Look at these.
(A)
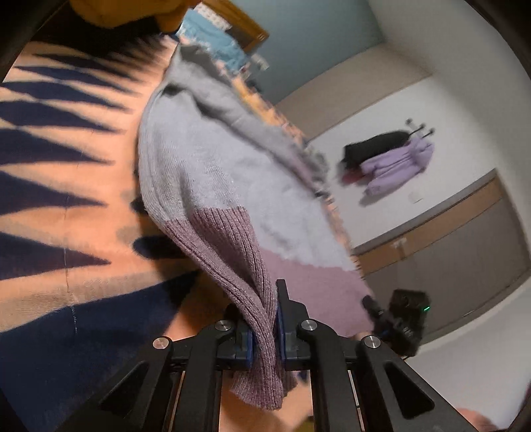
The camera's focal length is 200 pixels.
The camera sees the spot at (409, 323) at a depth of 27.8 cm.
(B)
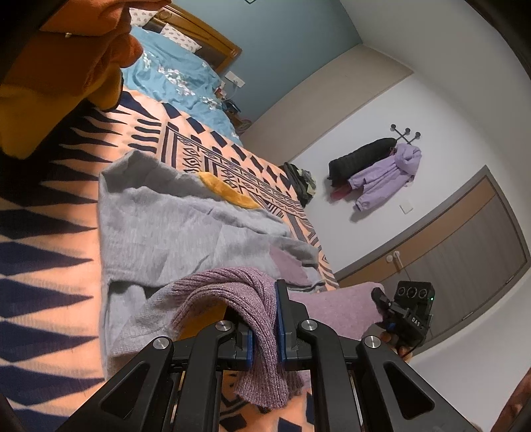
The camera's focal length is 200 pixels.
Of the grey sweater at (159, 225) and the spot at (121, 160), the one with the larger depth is the grey sweater at (159, 225).
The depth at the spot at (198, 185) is 31.1 cm.
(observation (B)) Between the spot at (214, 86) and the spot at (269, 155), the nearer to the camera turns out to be the spot at (214, 86).
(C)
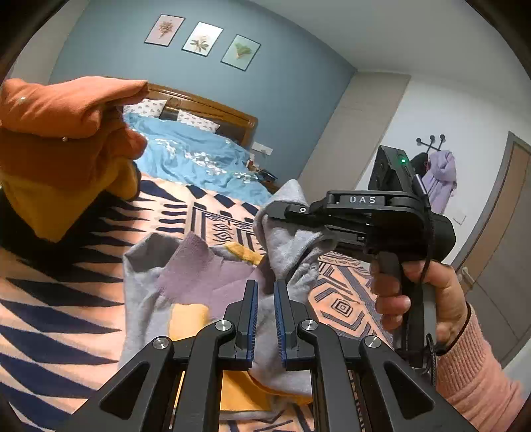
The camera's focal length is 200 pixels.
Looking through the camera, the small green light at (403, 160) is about 16.4 cm away.
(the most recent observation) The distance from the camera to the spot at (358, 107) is 186.3 cm.
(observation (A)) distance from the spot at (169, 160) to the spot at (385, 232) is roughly 161.7 cm
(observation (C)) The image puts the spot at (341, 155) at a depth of 204.3 cm.
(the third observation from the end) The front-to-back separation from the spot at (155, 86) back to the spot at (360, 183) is 139.0 cm.
